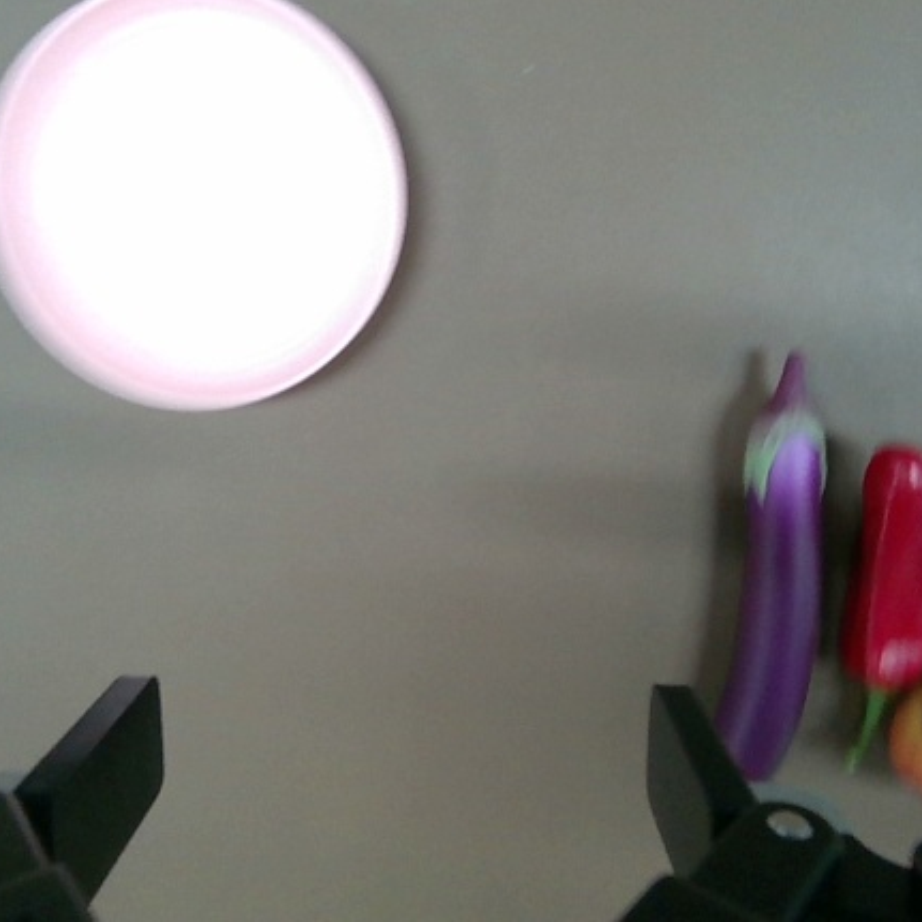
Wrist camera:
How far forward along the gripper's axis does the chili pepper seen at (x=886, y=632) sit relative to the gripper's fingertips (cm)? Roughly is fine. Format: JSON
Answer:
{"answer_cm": 24}
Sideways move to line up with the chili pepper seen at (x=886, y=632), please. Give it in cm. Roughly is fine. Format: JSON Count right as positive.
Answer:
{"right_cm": 22}
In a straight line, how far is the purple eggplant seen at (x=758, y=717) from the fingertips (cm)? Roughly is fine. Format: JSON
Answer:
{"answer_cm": 32}
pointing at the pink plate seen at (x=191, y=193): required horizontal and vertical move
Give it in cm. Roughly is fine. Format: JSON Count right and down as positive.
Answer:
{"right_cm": -12, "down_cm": -15}
